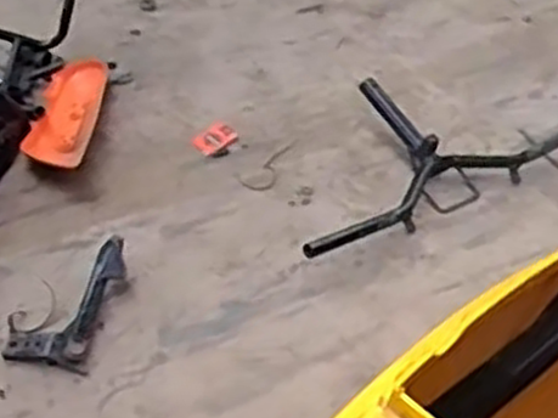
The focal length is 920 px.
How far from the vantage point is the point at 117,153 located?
1.503 m

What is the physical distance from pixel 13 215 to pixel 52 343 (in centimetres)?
28.3

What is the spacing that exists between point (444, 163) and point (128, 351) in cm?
59.2

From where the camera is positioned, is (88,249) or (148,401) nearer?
(148,401)

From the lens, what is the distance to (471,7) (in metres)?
1.905

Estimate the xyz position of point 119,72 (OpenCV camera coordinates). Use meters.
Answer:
(-0.290, -0.249, 1.654)

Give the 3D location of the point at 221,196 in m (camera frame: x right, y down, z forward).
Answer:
(-0.089, -0.020, 1.422)

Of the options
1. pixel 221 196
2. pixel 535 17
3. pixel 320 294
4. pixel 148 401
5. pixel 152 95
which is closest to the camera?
pixel 148 401

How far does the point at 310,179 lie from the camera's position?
1.494 metres

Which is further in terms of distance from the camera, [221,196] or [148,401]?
[221,196]

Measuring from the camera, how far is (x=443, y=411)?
0.375m

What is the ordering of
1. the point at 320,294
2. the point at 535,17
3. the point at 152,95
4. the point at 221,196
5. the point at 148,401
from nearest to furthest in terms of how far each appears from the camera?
the point at 148,401
the point at 320,294
the point at 221,196
the point at 152,95
the point at 535,17

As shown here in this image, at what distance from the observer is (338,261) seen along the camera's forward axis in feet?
4.296

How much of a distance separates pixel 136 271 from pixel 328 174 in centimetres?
39.0

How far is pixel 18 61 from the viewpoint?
1644mm

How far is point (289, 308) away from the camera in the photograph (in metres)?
1.238

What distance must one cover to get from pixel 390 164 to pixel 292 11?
541 millimetres

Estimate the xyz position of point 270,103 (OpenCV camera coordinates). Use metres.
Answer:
(-0.015, -0.188, 1.637)

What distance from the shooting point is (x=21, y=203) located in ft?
4.486

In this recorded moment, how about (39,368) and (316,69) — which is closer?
(39,368)

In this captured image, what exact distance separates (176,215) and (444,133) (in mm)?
473

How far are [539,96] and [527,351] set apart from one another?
132.9cm

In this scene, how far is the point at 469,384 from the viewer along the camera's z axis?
1.264 ft
